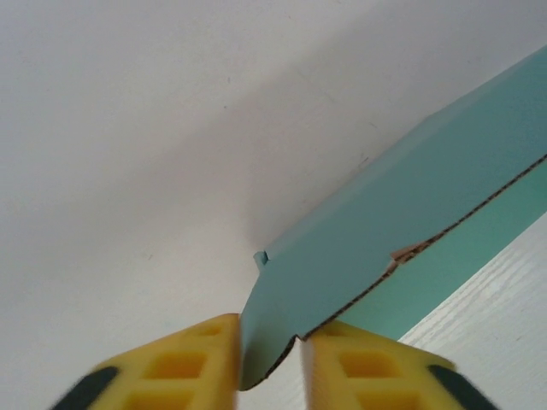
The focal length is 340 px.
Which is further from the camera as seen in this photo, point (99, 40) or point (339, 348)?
point (99, 40)

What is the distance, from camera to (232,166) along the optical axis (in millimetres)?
226

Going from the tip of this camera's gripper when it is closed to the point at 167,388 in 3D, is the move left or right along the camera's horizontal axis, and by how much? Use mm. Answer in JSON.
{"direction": "left", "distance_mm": 20}

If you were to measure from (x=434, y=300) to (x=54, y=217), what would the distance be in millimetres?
263

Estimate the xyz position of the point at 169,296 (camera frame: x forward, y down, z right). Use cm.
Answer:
(22.7, 6.2, -6.8)

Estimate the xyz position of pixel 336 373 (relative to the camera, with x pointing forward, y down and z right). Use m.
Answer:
(0.063, 0.032, 0.013)

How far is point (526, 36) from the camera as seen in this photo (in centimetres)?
21.7

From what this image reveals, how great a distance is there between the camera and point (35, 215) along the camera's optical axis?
0.764 ft

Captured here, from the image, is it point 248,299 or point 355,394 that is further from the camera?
point 248,299

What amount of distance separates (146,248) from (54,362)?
0.339 ft

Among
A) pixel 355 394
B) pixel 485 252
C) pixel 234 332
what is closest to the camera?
pixel 355 394

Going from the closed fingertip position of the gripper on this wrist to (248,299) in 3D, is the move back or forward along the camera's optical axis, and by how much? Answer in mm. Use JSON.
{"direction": "forward", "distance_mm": 133}

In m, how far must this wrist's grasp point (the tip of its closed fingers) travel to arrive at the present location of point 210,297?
0.142

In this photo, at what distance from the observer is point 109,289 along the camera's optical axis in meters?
0.229

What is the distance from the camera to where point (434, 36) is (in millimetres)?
220

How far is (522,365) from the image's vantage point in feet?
0.709

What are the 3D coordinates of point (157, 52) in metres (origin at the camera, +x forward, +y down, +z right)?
(0.230, -0.105, -0.078)

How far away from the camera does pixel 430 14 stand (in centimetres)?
22.0

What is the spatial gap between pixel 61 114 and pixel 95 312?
0.140 meters

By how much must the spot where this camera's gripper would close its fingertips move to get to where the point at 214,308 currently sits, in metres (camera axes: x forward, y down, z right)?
(0.133, 0.035, -0.040)

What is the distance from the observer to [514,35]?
0.713 ft

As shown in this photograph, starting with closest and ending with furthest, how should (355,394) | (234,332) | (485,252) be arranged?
(355,394)
(234,332)
(485,252)

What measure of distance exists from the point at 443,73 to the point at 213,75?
0.153 m

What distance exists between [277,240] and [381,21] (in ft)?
0.529

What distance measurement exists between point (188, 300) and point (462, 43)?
250 millimetres

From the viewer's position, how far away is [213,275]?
0.741 feet
